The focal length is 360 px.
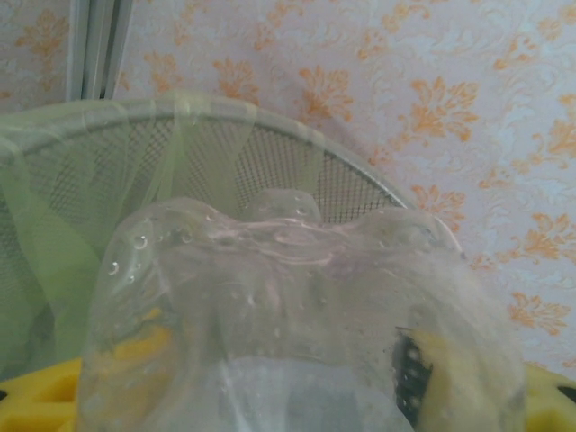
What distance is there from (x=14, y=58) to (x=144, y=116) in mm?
294

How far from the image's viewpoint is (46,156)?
4.60 inches

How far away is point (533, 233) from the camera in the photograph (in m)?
0.289

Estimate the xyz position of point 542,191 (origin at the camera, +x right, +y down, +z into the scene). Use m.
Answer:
(0.195, -0.019, 0.265)

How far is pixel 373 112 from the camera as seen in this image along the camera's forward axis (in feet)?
0.967

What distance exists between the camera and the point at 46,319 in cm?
24.4

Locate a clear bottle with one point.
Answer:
(298, 305)

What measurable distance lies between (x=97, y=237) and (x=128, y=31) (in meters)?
0.280

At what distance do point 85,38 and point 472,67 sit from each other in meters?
0.362

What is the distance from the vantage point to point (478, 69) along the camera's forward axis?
238 millimetres

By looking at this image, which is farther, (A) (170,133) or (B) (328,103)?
(B) (328,103)

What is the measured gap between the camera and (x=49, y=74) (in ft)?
1.227

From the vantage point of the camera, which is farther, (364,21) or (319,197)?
(364,21)

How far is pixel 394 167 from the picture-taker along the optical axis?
316 millimetres

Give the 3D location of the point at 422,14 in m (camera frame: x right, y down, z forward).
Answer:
(0.093, -0.135, 0.235)

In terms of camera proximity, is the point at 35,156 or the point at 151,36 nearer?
the point at 35,156

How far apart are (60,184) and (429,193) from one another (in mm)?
280

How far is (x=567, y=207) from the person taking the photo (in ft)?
0.862
